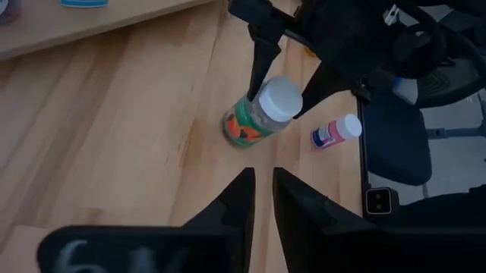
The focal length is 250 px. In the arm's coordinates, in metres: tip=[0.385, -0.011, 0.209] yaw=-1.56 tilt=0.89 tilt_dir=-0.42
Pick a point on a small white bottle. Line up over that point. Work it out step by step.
Small white bottle: at (343, 129)
Going straight down, the gripper lands at: (170, 224)
Offset right in the picture: about 0.229 m
Offset up in the picture: about 0.143 m
Picture right, in the arm's axes = (cos(yaw), sin(yaw)) = (cos(-1.56), sin(-1.56)) = (0.011, -1.000)
Picture up, in the arm's axes = (-sin(yaw), cos(yaw)) = (1.000, 0.011)
Move = offset right * picture right + offset up * picture up = 0.229 * (0.011, -1.000) + 0.143 * (1.000, 0.011) = (0.146, -0.227) m
Target = tip + move = (0.385, -0.011) + (0.146, -0.227) = (0.531, -0.238) m
Length of the move = sqrt(0.146^2 + (-0.227)^2) = 0.270 m
Lined up to begin with (within 0.02 m)? 0.270 >= 0.02, so no
